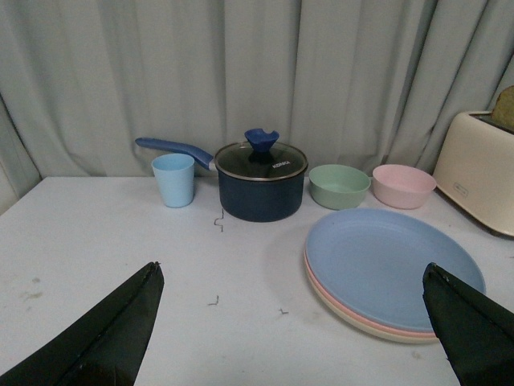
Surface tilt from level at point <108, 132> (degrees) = 79
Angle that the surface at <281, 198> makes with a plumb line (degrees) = 7
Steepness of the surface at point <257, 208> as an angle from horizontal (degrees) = 83
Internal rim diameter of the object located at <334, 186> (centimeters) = 11.6
